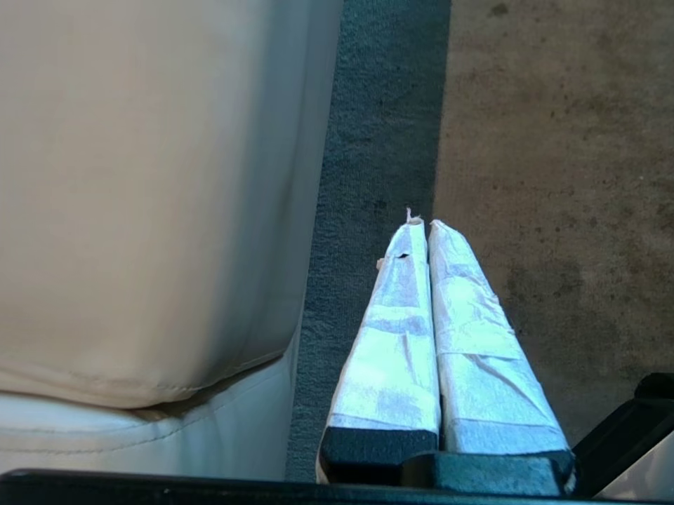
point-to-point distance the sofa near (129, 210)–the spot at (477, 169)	498 mm
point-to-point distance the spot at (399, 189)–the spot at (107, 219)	458 mm
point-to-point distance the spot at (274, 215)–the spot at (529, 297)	445 mm
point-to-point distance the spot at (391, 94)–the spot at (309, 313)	322 mm
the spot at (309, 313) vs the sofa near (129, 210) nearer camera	the sofa near (129, 210)
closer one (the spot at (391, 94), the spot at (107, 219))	the spot at (107, 219)
